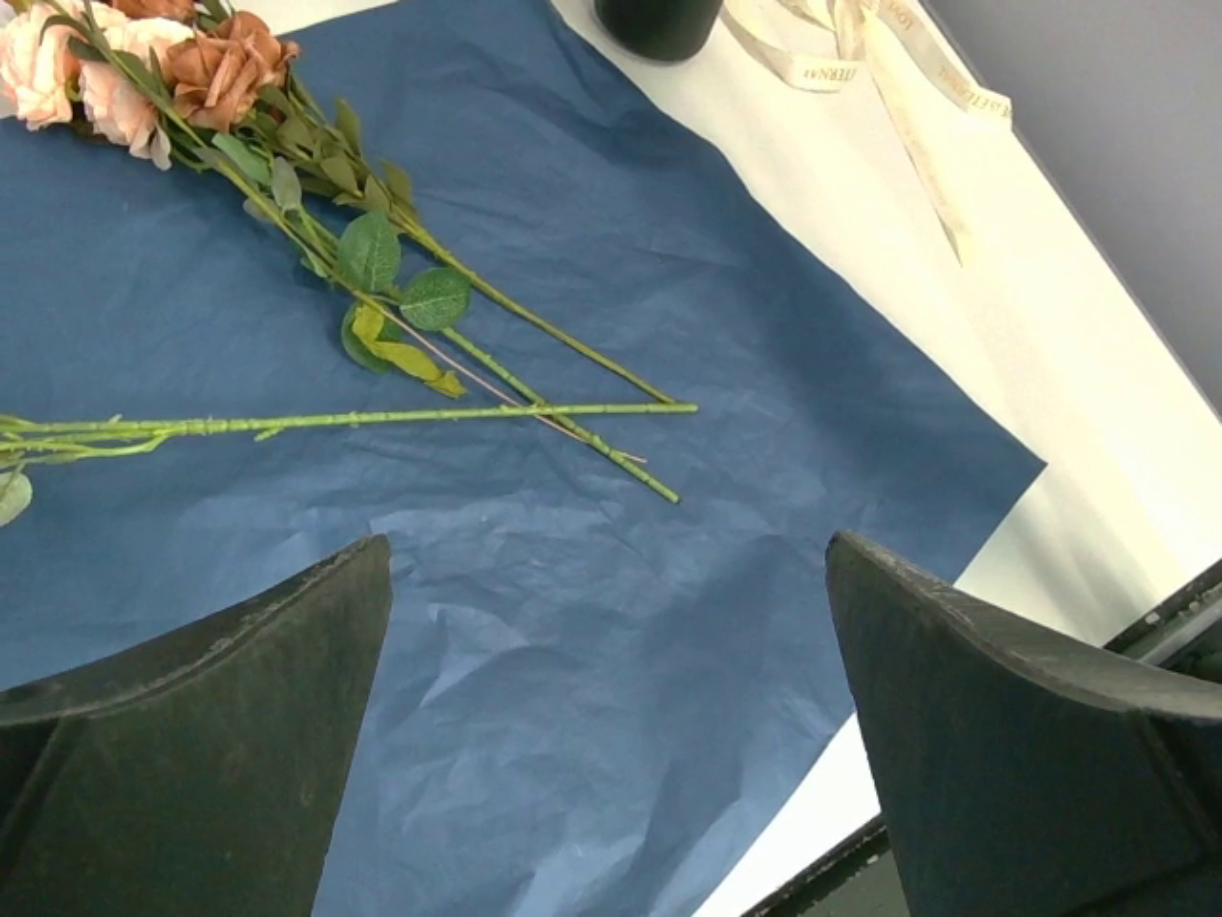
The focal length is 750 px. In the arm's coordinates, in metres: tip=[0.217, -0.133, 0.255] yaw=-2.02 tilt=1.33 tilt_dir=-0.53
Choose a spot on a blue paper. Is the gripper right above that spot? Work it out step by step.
Blue paper: pixel (608, 692)
Going straight down, the gripper lands at: (461, 702)
Gap right in the image ≈ 0.074 m
Gap up in the image ≈ 0.007 m
Image right, in the arm's axes = (cos(yaw), sin(yaw)) = (cos(-2.02), sin(-2.02)) = (-0.434, -0.901)
Image up, in the arm's axes = (-sin(yaw), cos(yaw)) = (0.901, -0.434)
Move = gap right × image right + gap up × image up = 0.074 × (-0.434, -0.901) + 0.007 × (0.901, -0.434) = (-0.026, -0.070) m
New position = tip + move = (0.217, -0.133) + (-0.026, -0.070) = (0.191, -0.203) m
Distance to move = √((-0.026)² + (-0.070)²) = 0.075 m
Lined up (within 0.02 m)? 0.075 ≥ 0.02, so no
